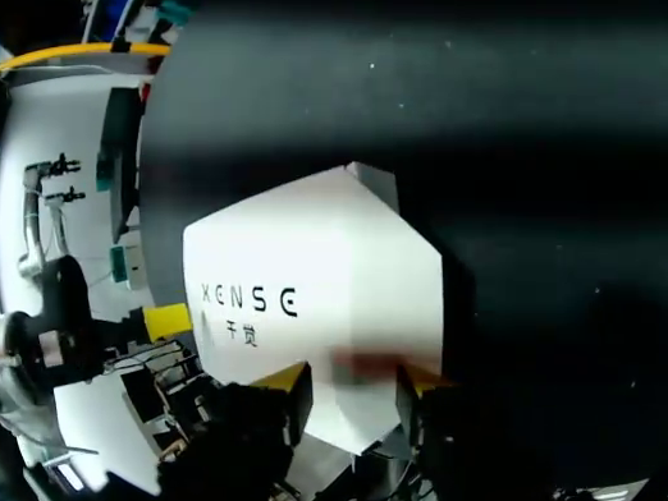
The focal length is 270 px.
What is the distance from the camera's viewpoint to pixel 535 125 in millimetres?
88

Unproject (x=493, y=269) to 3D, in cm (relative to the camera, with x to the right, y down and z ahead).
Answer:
(7.6, 0.8, 11.1)

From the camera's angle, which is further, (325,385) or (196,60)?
(196,60)

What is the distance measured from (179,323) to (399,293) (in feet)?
0.569

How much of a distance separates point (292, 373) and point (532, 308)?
112mm

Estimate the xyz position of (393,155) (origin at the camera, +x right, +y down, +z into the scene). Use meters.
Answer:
(0.032, -0.052, 0.138)

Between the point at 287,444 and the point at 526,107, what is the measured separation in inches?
6.59

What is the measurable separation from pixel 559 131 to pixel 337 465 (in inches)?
80.60

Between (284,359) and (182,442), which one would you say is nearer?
(284,359)

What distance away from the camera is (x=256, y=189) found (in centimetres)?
21.8

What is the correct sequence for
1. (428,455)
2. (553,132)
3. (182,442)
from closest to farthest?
1. (428,455)
2. (553,132)
3. (182,442)

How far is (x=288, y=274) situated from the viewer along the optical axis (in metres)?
0.123

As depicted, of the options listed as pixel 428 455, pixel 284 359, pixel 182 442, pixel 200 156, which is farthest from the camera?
pixel 182 442

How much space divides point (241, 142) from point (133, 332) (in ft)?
0.623

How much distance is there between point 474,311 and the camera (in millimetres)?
120

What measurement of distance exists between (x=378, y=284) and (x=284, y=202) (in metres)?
0.067

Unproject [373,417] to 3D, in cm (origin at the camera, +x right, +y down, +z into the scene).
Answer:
(1.7, 7.7, 10.5)

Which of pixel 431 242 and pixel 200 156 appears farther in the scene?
pixel 200 156

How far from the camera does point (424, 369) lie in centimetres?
9.3

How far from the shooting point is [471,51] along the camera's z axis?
0.098 metres

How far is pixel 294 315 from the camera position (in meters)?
0.121

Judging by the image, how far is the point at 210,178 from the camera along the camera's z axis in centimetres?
27.4

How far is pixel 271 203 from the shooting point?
142mm
